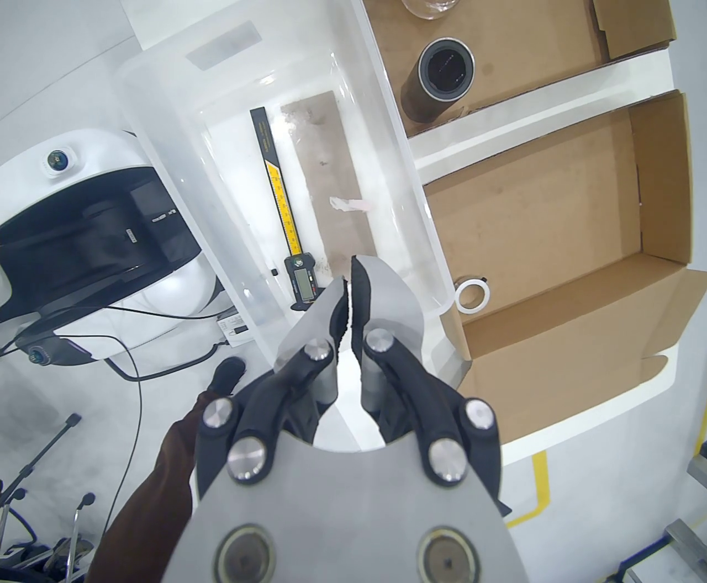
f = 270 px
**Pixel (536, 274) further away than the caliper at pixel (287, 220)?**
yes

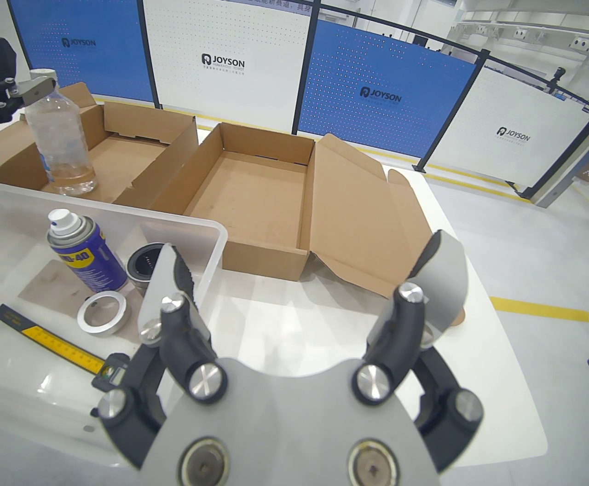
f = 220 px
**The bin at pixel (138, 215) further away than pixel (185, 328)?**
yes

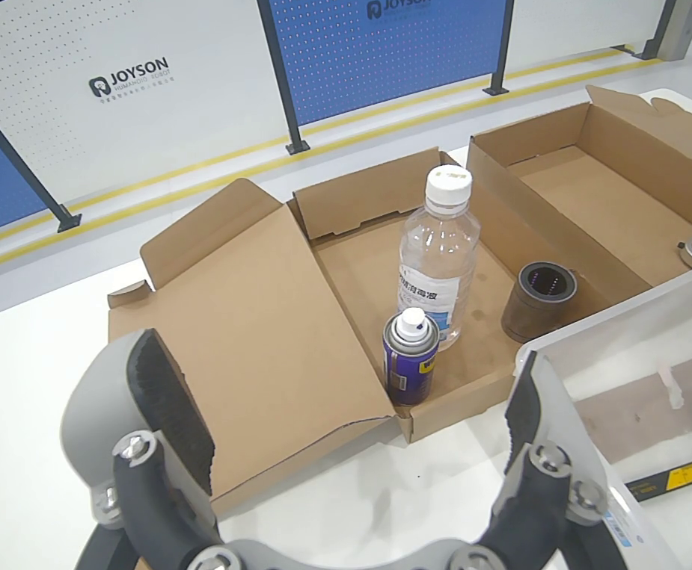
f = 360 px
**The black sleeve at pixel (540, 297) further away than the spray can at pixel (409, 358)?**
yes

